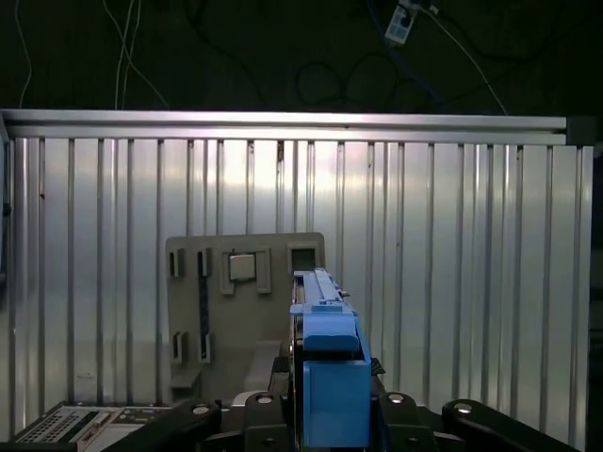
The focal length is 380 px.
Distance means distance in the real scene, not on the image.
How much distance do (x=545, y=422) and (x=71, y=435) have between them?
0.599 metres

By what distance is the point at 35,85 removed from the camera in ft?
4.372

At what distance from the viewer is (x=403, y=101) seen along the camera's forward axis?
1.318 metres

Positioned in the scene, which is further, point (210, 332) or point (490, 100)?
point (490, 100)

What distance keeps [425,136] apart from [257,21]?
1.068m

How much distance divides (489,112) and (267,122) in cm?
113.4

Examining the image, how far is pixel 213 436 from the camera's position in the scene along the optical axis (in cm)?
10.3

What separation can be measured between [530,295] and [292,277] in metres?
0.322

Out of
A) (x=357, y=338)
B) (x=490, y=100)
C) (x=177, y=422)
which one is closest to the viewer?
(x=177, y=422)

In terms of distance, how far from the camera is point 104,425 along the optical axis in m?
0.444

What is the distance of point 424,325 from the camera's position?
49.9 cm

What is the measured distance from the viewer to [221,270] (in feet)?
1.573

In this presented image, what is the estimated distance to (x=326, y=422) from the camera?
11.7 cm

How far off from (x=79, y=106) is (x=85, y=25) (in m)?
0.290

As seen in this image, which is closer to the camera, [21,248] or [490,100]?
[21,248]

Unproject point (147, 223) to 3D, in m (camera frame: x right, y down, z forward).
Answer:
(-0.202, -0.009, 0.497)

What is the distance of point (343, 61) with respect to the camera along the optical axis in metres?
1.313

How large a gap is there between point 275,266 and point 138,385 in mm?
248

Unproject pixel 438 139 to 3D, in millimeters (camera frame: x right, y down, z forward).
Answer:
(185, -120, 494)

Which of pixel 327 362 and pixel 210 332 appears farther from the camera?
pixel 210 332

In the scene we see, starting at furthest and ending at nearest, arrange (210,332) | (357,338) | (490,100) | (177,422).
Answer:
1. (490,100)
2. (210,332)
3. (357,338)
4. (177,422)

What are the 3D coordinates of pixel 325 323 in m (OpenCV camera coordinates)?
(0.009, 0.031, 0.126)

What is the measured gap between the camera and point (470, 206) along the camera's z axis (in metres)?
0.497
